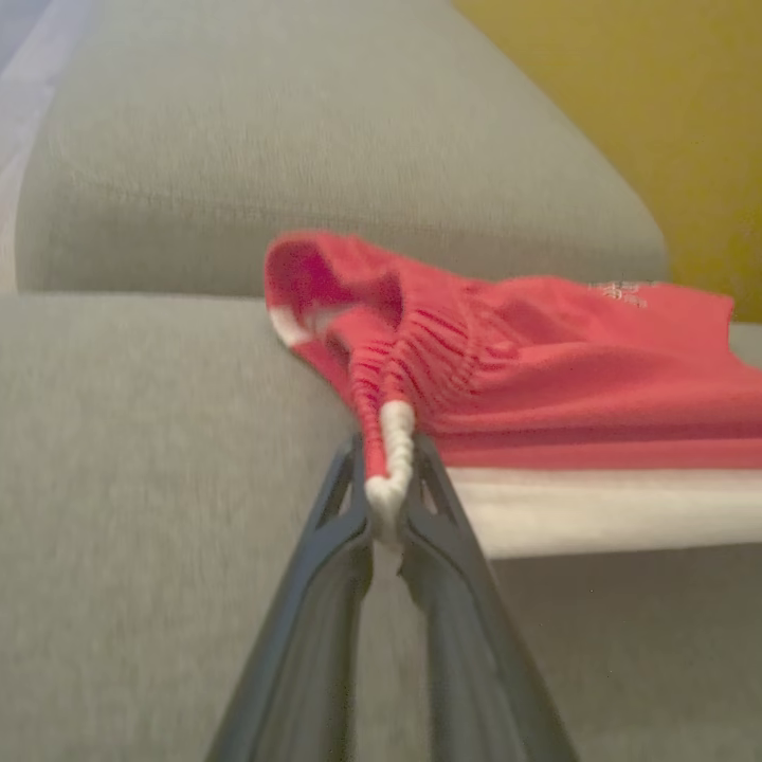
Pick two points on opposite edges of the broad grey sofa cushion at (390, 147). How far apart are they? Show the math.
Real size ≈ 49.8 cm
Edge pixels: (35, 147), (594, 147)
Size in the image = 594 - 35 = 559 px
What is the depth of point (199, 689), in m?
0.121
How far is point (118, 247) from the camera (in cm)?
35.7
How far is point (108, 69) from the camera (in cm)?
41.4
